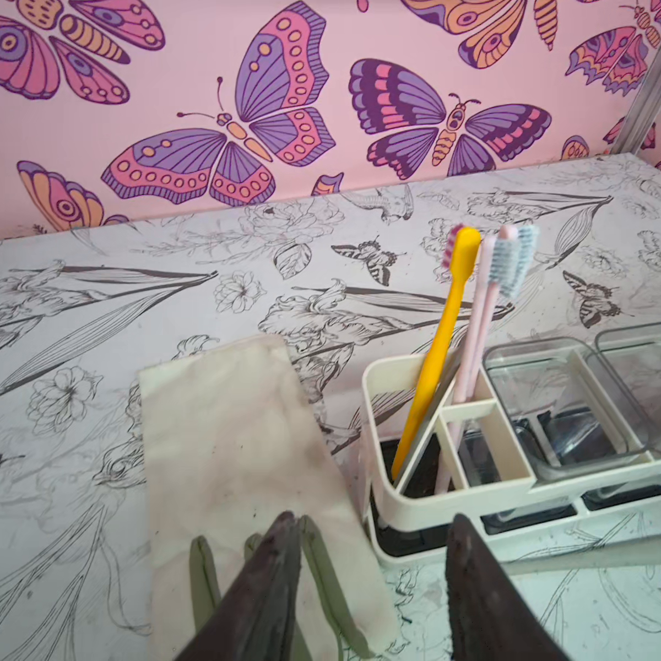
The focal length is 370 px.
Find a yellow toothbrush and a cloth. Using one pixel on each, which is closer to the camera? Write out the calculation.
Yellow toothbrush: pixel (467, 239), depth ~ 17.4 cm
Cloth: pixel (239, 462), depth ~ 27.3 cm
Compare the depths: 17.4 < 27.3
Answer: yellow toothbrush
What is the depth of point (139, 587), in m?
0.23
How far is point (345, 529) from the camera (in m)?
0.25
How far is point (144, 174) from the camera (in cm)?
48.3
